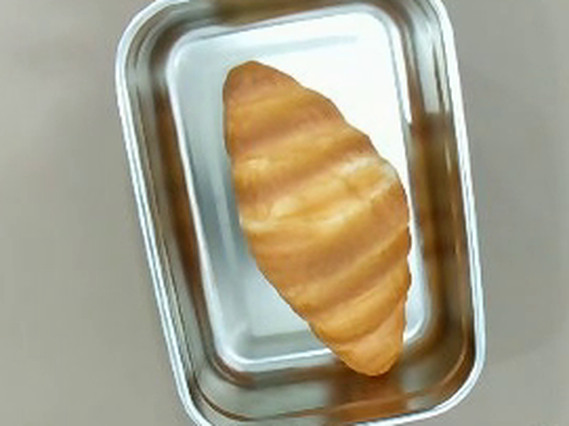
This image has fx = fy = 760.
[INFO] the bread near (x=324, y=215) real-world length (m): 0.120
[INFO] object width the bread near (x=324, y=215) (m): 0.066
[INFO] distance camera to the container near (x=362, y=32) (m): 0.319
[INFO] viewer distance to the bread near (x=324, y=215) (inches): 11.7
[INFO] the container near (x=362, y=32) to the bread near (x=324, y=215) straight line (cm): 8.5
